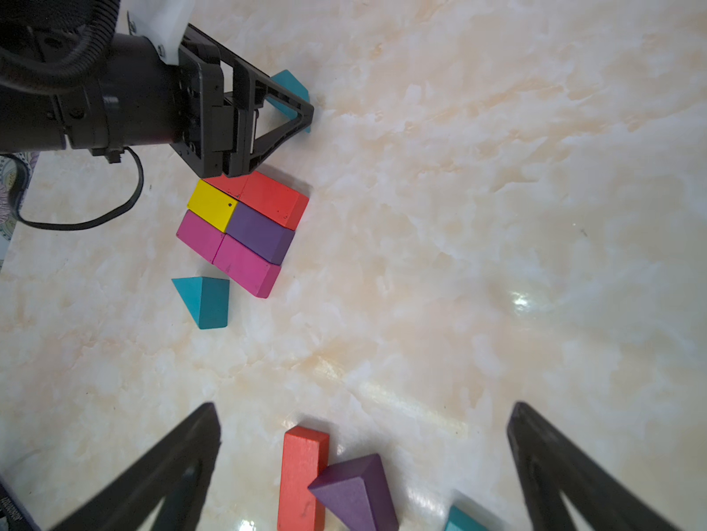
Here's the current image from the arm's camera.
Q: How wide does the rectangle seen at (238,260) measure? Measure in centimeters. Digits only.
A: 2.8
